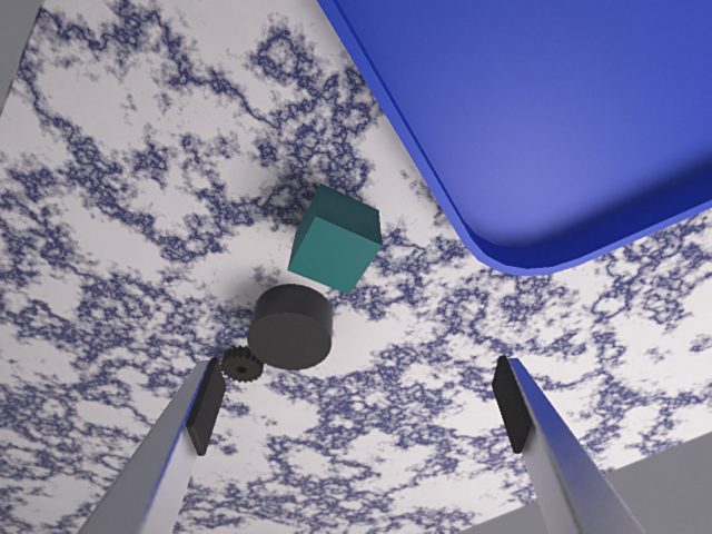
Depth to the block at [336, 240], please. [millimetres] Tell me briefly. From the lens, the block at [336, 240] is about 217 mm away.
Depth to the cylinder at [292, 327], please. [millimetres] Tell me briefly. From the lens, the cylinder at [292, 327] is about 268 mm away.
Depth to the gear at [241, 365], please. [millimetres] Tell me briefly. From the lens, the gear at [241, 365] is about 318 mm away.
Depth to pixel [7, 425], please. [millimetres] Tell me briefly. From the lens, pixel [7, 425] is about 385 mm away.
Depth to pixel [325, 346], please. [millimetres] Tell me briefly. From the lens, pixel [325, 346] is about 279 mm away.
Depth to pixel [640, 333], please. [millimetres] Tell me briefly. From the lens, pixel [640, 333] is about 313 mm away.
